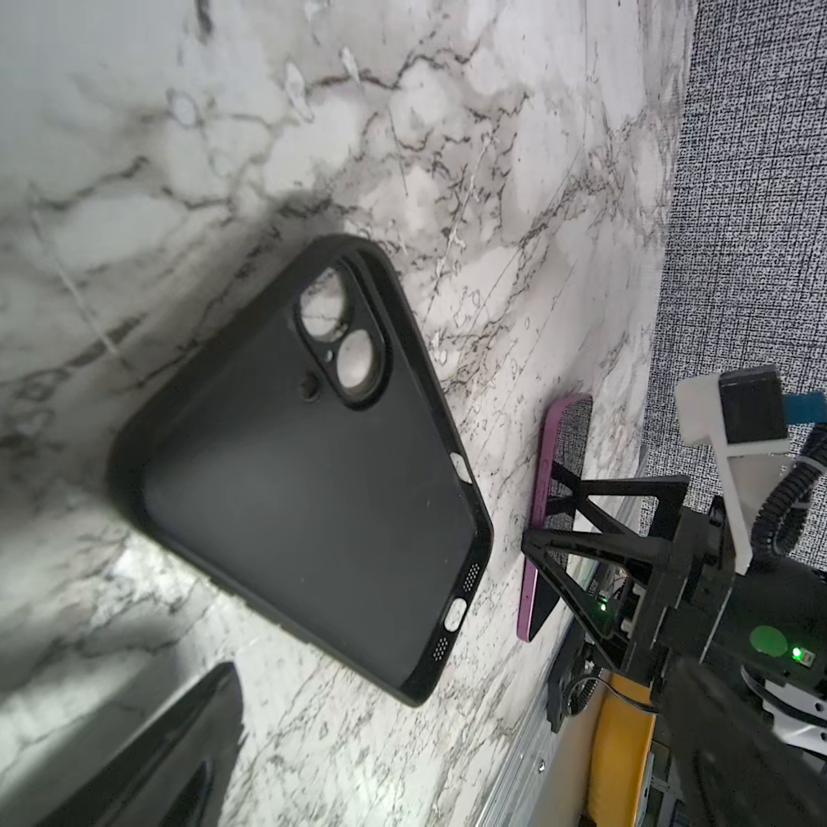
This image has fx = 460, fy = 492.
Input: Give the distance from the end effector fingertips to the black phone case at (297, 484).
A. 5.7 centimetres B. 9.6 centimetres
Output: A
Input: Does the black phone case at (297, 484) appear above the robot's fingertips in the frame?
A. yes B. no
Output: A
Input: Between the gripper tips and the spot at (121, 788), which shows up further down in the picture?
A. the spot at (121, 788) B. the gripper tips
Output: A
